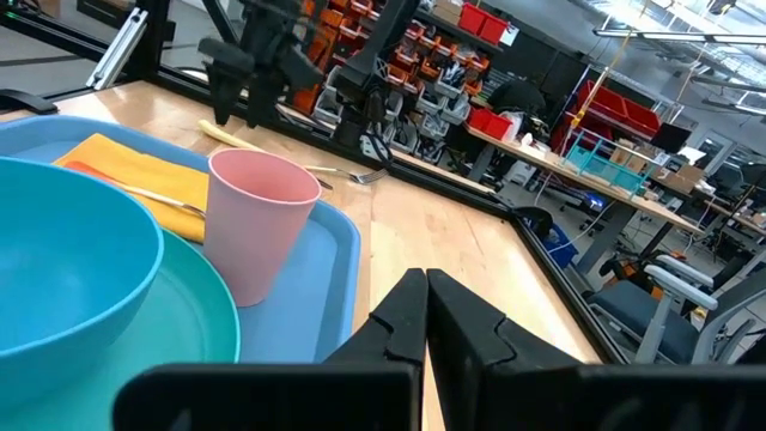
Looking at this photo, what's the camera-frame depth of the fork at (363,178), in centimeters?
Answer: Looks like 65.2 centimeters.
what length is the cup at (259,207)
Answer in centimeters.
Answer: About 9.6 centimeters.
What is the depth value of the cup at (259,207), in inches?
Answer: I'd estimate 9.8 inches.
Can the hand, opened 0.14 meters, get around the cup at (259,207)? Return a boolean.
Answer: true
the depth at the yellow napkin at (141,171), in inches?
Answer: Looks like 15.6 inches.
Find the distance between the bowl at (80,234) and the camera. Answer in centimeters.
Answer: It's about 24.9 centimeters away.
